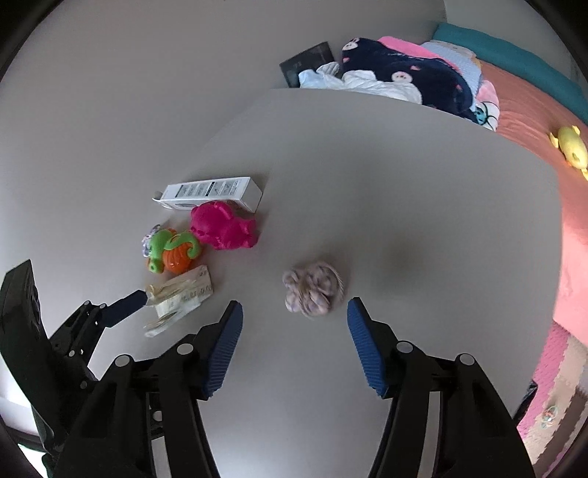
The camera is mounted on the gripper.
From where the picture was taken, the spot at column 387, row 87 is about 11.3 inches away.
Between the spot at column 129, row 248 and the crumpled lilac wad at column 311, row 289, the one lying at greater depth is the spot at column 129, row 248.
The picture puts the spot at column 134, row 92 at a depth of 8.0 inches.
The picture puts the spot at column 129, row 131 at a depth of 9.1 inches.
